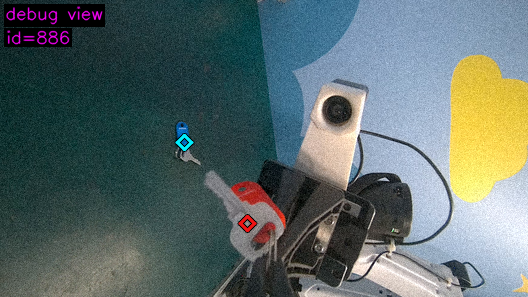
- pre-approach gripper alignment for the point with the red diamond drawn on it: left by 0.4 inches, up by 0.2 inches
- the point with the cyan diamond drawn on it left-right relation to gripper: left
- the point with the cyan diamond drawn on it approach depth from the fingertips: 10.6 inches
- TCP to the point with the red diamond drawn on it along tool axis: 0.8 inches
